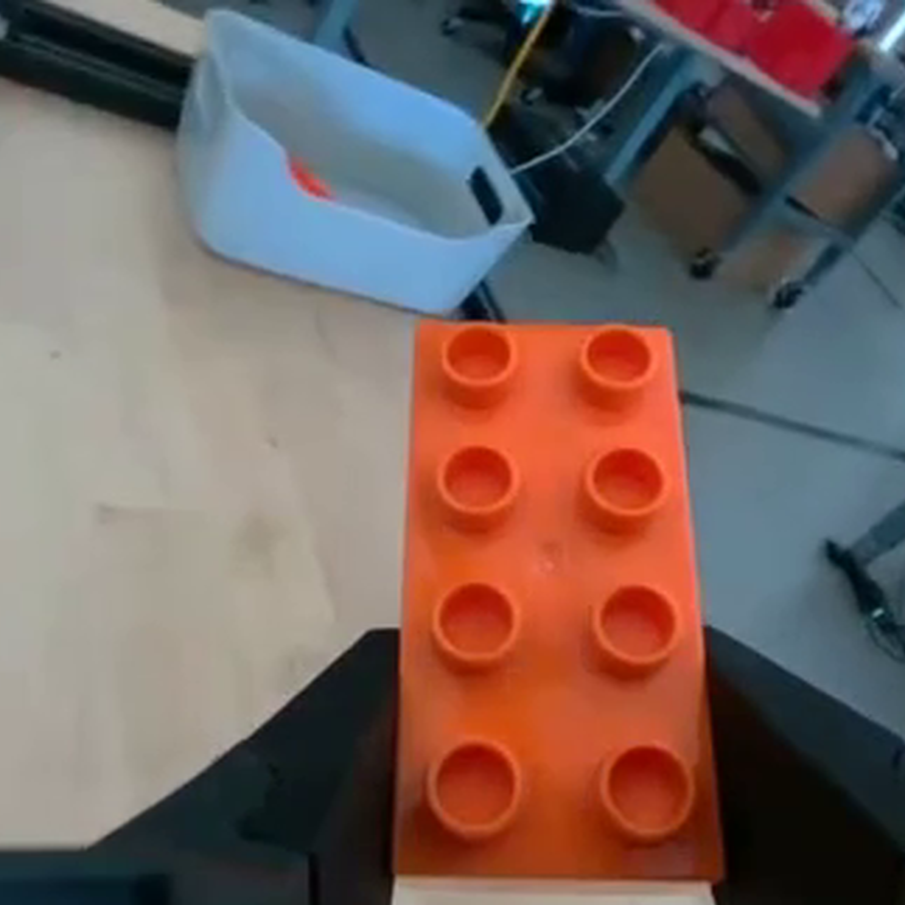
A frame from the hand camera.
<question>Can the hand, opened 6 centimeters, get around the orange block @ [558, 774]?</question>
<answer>yep</answer>
